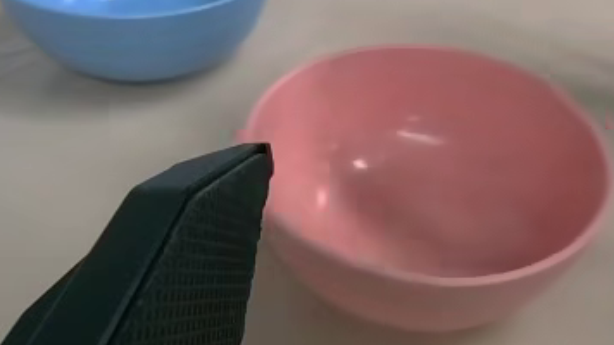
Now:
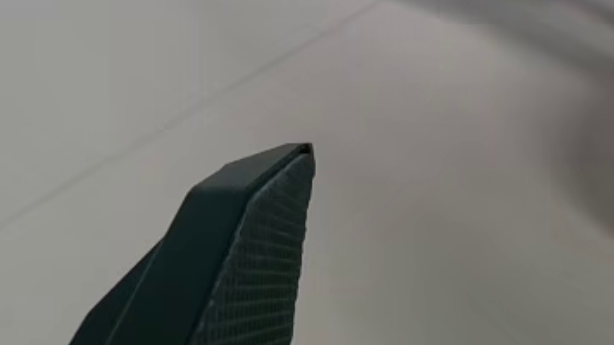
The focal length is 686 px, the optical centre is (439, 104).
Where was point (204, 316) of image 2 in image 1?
on the gripper
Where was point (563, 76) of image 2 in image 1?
hidden
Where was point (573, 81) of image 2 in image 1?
hidden
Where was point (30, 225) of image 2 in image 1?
out of view
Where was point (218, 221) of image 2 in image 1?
on the gripper
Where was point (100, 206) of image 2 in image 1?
out of view
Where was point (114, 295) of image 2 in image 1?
on the gripper
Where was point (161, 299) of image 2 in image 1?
on the gripper
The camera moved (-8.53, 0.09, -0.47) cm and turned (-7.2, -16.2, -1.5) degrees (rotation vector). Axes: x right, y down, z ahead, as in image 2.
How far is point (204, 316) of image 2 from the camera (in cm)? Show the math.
Match in image 1: it moves with the camera, so can't triangulate
Estimated depth ≈ 6.1 cm
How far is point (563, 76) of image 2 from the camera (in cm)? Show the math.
Match in image 1: hidden, so can't triangulate
Estimated depth ≈ 31.9 cm
